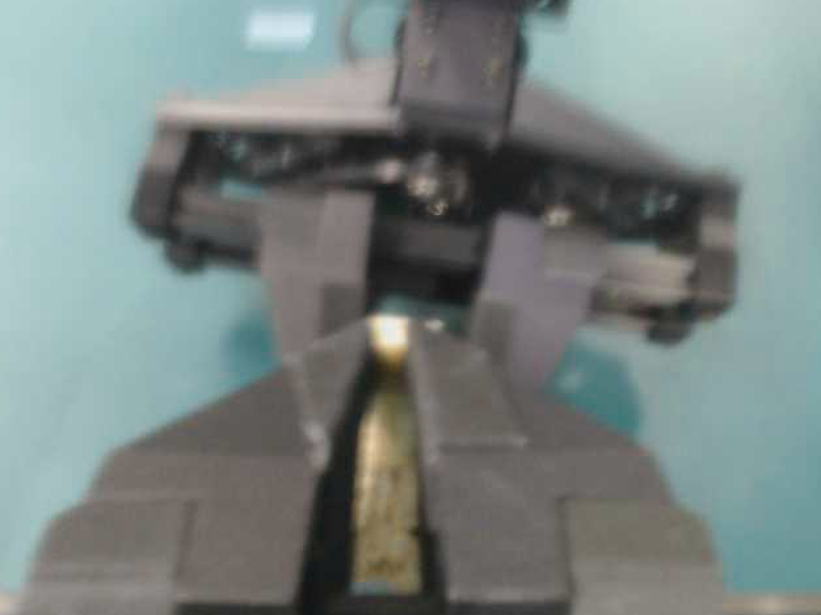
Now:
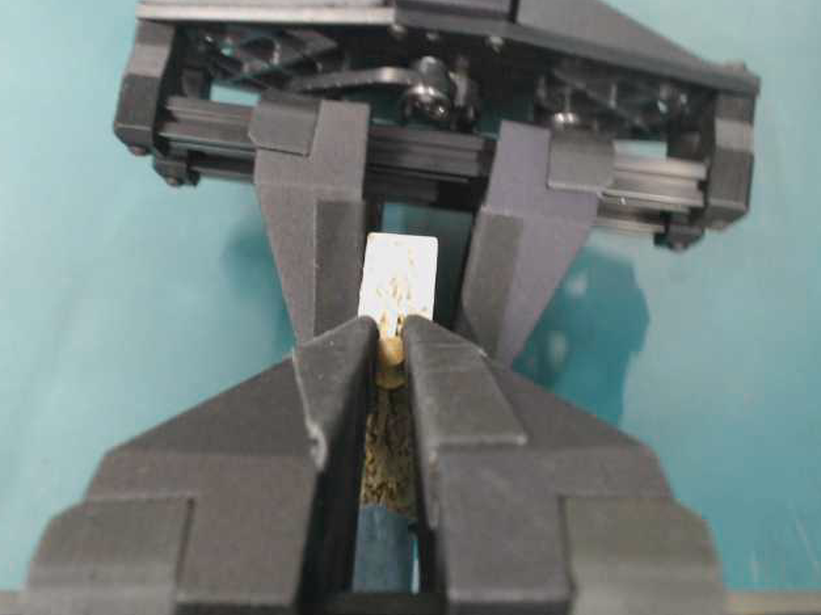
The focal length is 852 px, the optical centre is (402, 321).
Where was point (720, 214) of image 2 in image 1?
[708, 306]
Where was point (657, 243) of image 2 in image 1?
[649, 338]
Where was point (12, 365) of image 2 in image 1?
[3, 449]
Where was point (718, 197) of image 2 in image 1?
[705, 289]
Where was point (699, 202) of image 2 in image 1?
[687, 293]
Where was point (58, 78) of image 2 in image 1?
[73, 182]
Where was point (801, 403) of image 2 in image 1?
[803, 500]
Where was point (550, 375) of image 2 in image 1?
hidden
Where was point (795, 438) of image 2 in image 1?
[798, 535]
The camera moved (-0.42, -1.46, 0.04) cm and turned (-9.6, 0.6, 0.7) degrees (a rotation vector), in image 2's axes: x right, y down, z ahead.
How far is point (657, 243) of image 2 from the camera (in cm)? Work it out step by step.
Same point in image 1: (649, 338)
Lens distortion: small
With the camera's turn undone = (649, 338) rotated by (9.6, -0.6, -0.7) degrees = (641, 191)
Parallax in y = 191 - 243 = -52 px
Pixels from centre = 191 - 321 = -130 px
Depth = (focal length × move down - pixels from centre × move ahead) / parallax = (852 × (-1.46) - (-130) × 0.04) / (-52) = (-1243.92 - (-5.2)) / (-52) = -1238.72 / (-52) = 23.8 cm
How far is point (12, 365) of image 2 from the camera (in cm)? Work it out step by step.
Same point in image 1: (3, 449)
Lens distortion: small
With the camera's turn undone = (3, 449) rotated by (9.6, -0.6, -0.7) degrees = (-3, 310)
Parallax in y = 310 - 365 = -55 px
Pixels from centre = 310 - 321 = -11 px
Depth = (focal length × move down - pixels from centre × move ahead) / parallax = (852 × (-1.46) - (-11) × 0.04) / (-55) = (-1243.92 - (-0.44)) / (-55) = -1243.48 / (-55) = 22.6 cm
